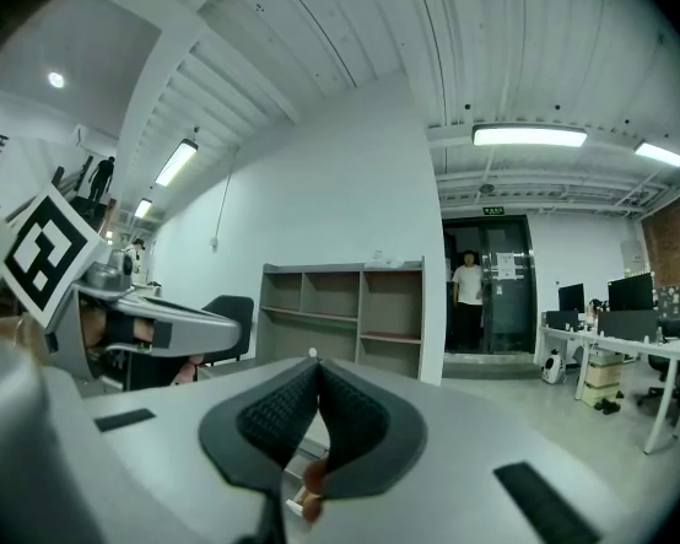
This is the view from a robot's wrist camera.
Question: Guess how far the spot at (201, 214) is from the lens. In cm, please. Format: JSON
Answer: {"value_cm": 196.1}

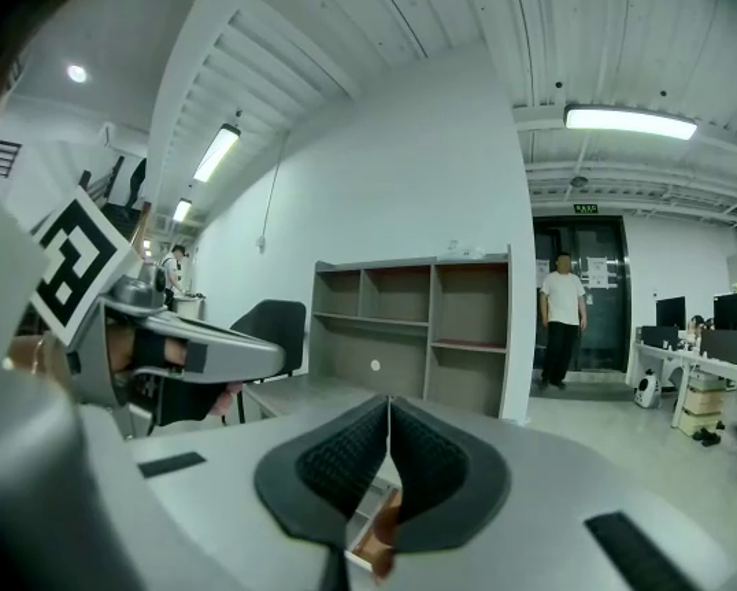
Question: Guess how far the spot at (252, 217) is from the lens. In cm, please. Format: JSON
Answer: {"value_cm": 202.2}

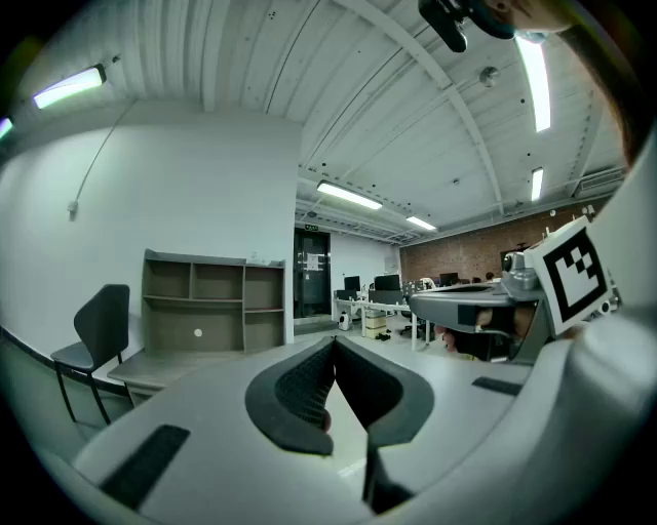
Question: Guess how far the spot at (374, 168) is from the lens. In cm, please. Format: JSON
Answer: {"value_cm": 217.8}

